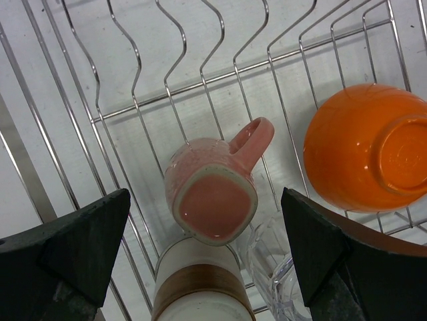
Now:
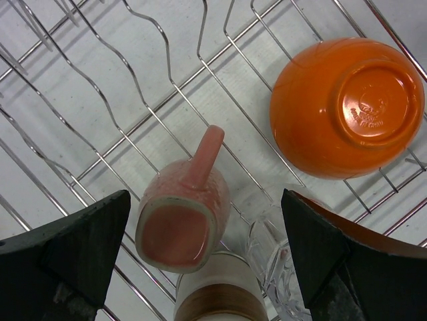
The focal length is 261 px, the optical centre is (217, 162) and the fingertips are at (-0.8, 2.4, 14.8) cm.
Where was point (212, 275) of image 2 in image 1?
[204, 256]
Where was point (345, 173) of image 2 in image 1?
[350, 205]
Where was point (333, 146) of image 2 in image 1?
[356, 178]
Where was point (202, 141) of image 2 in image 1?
[255, 128]
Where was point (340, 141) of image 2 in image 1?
[369, 176]
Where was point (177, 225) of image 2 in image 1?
[221, 197]
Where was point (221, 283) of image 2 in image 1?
[212, 264]
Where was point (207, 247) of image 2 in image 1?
[239, 226]
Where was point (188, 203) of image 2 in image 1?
[240, 181]
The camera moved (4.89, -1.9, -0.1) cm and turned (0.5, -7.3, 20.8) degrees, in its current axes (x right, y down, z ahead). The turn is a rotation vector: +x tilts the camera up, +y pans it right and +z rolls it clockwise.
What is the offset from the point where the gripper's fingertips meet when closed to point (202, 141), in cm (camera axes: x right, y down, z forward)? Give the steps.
Match in image 1: (255, 128)
Lens distortion: small
With the camera's turn undone = (255, 128) rotated by (-0.5, 7.3, -20.8) degrees = (274, 112)
Parallax in x = 274 - 202 = 72 px
Pixels from centre = 274 - 217 = 57 px
Depth = (focal length * move right - pixels from centre * move ahead) / parallax = (261 * 4.89 - 57 * (-0.1)) / 72 = (1276.29 - (-5.7)) / 72 = 1281.99 / 72 = 17.8 cm
Right of the camera = (x - centre x) * depth / focal length = (202 - 217) * 17.8 / 261 = -1.0 cm
Down from the camera = (y - centre y) * depth / focal length = (141 - 162) * 17.8 / 261 = -1.4 cm
Offset = (right, down, depth) - fingertips = (-1.0, -1.4, 17.8) - (-0.8, 2.4, 14.8) = (-0.2, -3.8, 3.0) cm
Is that point where the fingertips would close? no
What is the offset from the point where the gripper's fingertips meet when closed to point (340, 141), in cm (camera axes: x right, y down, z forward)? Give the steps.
Match in image 1: (369, 176)
Lens distortion: small
With the camera's turn undone = (369, 176) rotated by (-0.5, 7.3, -20.8) degrees = (411, 113)
Parallax in x = 411 - 340 = 71 px
Pixels from centre = 411 - 217 = 194 px
Depth = (focal length * move right - pixels from centre * move ahead) / parallax = (261 * 4.89 - 194 * (-0.1)) / 71 = (1276.29 - (-19.4)) / 71 = 1295.69 / 71 = 18.2 cm
Right of the camera = (x - centre x) * depth / focal length = (340 - 217) * 18.2 / 261 = 8.6 cm
Down from the camera = (y - centre y) * depth / focal length = (141 - 162) * 18.2 / 261 = -1.5 cm
Offset = (right, down, depth) - fingertips = (8.6, -1.5, 18.2) - (-0.8, 2.4, 14.8) = (9.4, -3.9, 3.4) cm
Is that point where the fingertips would close? no
